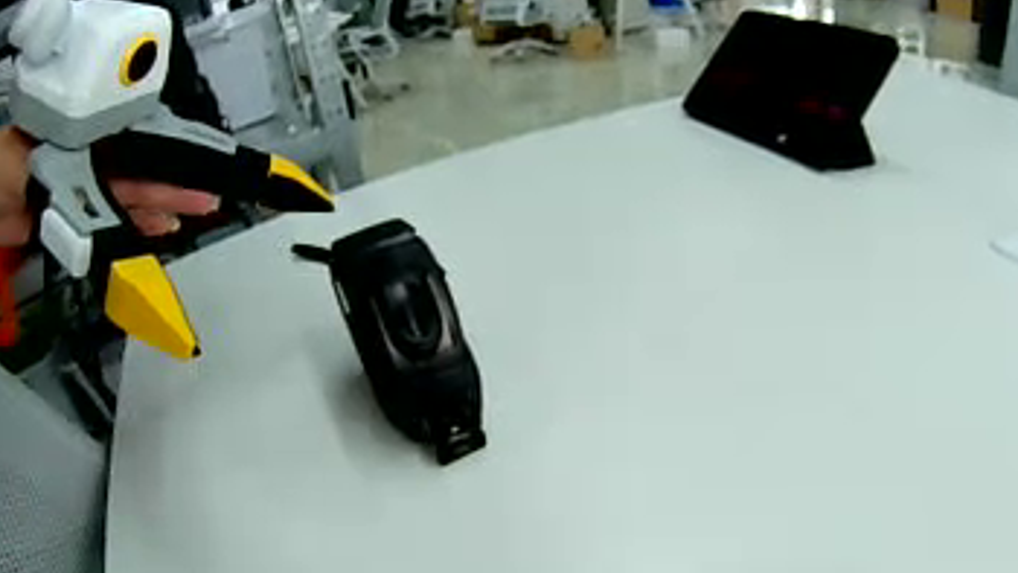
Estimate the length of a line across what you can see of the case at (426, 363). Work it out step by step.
Physical size ≈ 11.1 cm
Edge pixels: (352, 233), (474, 448)
Size in the image = √((474 − 352)² + (448 − 233)²) = 247 px
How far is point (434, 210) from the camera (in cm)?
49.2
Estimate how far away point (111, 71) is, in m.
0.217
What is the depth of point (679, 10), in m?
4.196
